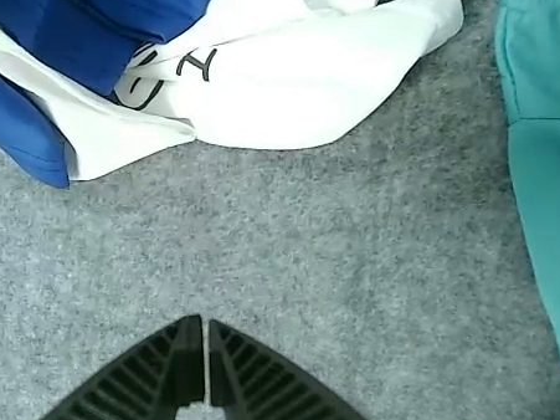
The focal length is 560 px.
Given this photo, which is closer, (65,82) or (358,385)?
(65,82)

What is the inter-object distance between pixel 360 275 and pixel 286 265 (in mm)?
34

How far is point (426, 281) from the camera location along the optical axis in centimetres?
24.4

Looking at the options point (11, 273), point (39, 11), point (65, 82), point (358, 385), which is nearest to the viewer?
point (65, 82)

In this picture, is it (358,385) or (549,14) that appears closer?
(549,14)

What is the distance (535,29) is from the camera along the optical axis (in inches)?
8.91

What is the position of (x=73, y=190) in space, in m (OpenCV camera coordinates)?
(-0.109, -0.010, 0.290)

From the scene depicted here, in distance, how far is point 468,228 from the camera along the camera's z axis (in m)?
0.240

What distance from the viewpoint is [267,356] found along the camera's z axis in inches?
4.59

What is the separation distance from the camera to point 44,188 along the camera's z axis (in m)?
0.295

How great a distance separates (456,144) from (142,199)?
0.489 ft

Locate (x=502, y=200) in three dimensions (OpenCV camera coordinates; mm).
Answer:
(90, -4, 238)

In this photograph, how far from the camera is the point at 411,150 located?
0.247 metres

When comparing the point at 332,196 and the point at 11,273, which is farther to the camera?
the point at 11,273

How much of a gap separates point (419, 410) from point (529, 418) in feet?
0.139

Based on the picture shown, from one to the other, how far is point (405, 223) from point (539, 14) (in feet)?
0.308

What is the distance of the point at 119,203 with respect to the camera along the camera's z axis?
283 mm

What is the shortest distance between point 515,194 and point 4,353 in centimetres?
27.1

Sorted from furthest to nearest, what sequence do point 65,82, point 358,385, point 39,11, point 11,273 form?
point 11,273, point 358,385, point 39,11, point 65,82

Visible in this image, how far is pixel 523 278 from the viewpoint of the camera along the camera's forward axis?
23.5cm

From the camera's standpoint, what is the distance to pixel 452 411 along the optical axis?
9.37 inches

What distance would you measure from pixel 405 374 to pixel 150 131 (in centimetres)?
15.6

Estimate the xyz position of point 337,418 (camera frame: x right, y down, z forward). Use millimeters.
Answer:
(10, 35, 95)
